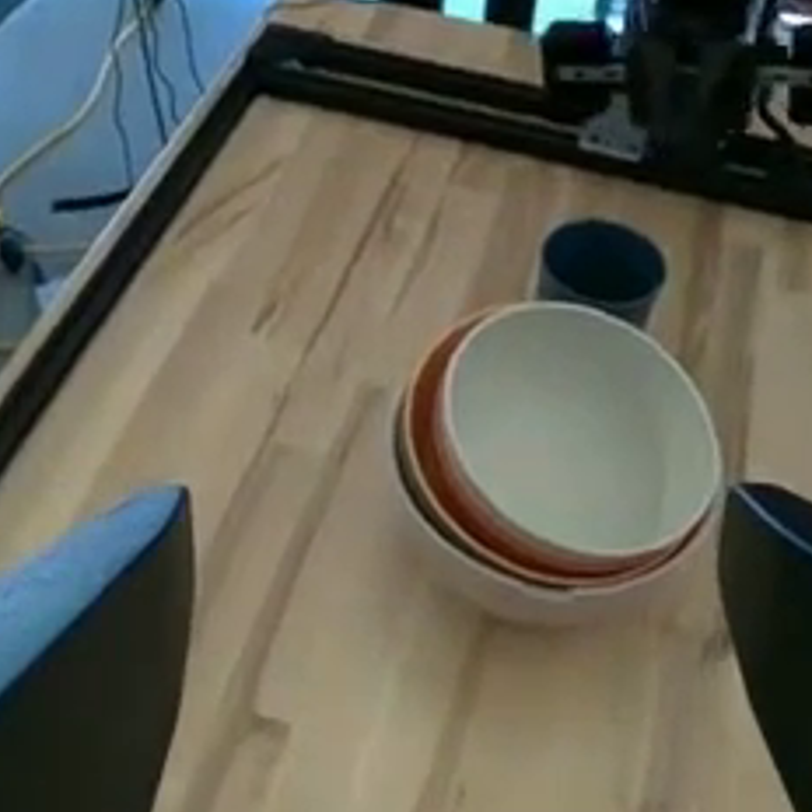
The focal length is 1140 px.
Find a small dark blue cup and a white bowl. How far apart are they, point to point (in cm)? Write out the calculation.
Small dark blue cup: at (600, 271), depth ≈ 73.8 cm
White bowl: at (579, 425), depth ≈ 62.9 cm
Offset in the image plane ≈ 10.0 cm
Depth offset = 73.8 − 62.9 = 10.9 cm
Distance = √(offset in the image plane² + depth offset²) = √(10.0² + 10.9²) = 14.8 cm
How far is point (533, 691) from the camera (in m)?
0.633
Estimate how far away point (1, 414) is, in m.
0.729
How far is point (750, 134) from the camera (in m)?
0.959
